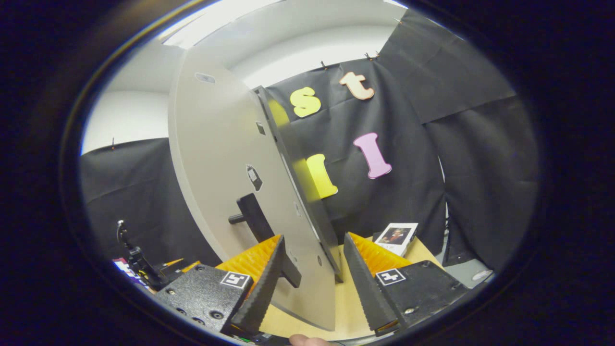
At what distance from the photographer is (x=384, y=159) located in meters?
0.801

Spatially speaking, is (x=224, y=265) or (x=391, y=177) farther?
(x=391, y=177)

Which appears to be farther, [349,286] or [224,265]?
[349,286]

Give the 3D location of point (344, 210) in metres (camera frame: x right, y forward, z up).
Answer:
(0.198, 0.831, -0.213)

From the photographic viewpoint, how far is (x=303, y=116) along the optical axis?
2.961 ft

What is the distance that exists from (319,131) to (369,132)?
296 millimetres

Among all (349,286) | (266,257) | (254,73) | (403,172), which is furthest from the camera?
(254,73)

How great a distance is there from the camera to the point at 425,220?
739 millimetres

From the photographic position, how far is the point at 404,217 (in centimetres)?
77.1

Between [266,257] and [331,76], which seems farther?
[331,76]

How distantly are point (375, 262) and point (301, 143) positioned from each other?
853mm

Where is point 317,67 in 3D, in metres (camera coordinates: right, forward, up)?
(0.072, 0.920, 0.972)

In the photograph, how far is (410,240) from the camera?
0.459m

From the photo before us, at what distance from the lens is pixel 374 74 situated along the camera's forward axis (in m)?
0.814

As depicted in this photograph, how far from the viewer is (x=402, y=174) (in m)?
0.780

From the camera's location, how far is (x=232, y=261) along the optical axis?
0.283 ft

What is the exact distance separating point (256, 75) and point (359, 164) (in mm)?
1197

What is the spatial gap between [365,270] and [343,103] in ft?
3.310

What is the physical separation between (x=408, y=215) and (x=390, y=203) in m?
0.159

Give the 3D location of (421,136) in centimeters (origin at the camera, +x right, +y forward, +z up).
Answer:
(70.6, 75.1, 28.5)

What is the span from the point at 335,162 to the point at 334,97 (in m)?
0.496

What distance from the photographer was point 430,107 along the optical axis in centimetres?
62.6

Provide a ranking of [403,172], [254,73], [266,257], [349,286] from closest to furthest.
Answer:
1. [266,257]
2. [349,286]
3. [403,172]
4. [254,73]
